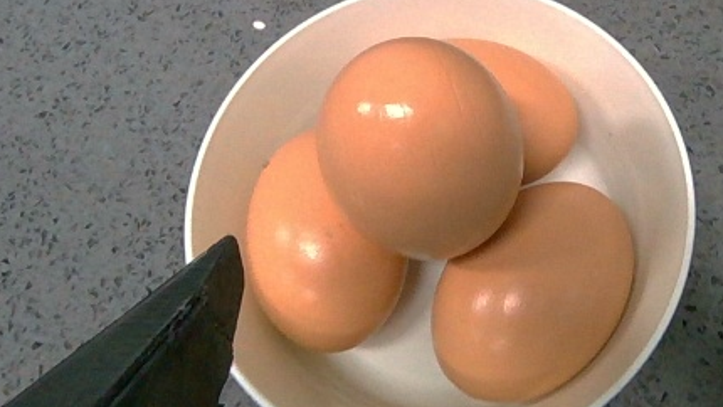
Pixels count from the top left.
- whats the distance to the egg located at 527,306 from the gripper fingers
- 5.0 centimetres
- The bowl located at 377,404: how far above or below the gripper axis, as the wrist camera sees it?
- down: 7.5 centimetres
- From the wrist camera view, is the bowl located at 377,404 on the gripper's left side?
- yes
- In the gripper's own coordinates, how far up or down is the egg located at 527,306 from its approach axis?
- down: 4.0 centimetres
